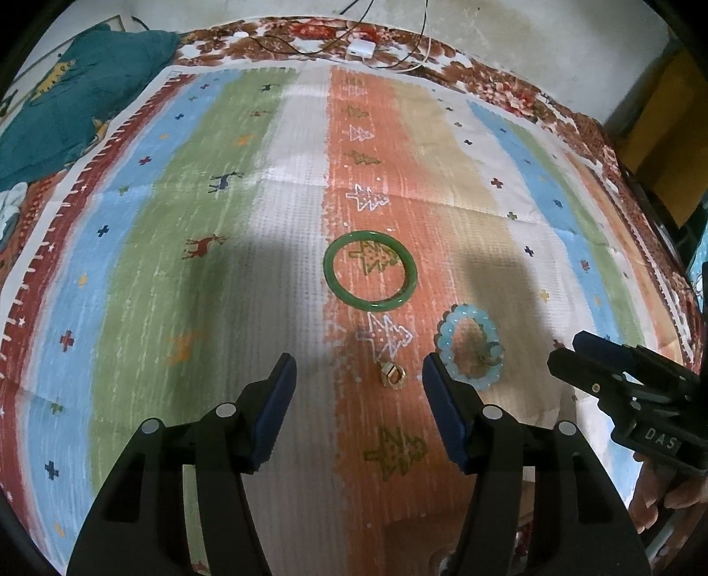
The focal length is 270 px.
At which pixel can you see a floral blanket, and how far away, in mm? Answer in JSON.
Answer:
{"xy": [509, 93], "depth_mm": 588}

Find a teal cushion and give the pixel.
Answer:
(84, 98)

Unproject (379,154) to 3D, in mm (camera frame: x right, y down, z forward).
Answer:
(24, -166, 295)

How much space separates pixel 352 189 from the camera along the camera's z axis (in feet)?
0.839

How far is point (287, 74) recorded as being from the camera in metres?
0.377

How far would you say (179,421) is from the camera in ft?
0.424

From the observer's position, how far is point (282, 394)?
0.097 metres

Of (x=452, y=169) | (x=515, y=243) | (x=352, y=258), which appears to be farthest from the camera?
(x=452, y=169)

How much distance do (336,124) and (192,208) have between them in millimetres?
219

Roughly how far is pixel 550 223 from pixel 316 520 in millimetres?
434

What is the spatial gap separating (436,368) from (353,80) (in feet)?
1.732

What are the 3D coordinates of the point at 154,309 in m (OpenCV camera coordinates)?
(-0.151, 0.012, 0.159)

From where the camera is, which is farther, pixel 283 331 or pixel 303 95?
pixel 303 95

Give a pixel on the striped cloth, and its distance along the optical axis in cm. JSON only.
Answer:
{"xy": [283, 275], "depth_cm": 19.6}

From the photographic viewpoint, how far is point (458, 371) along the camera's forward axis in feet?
0.614

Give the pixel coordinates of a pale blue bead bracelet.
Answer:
(472, 347)

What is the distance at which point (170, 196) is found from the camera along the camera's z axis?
0.208 metres

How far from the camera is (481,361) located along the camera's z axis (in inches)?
7.71

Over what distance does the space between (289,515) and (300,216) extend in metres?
0.226

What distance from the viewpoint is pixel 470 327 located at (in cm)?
20.8

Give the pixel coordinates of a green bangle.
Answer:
(370, 269)

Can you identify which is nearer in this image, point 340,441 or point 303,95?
point 340,441
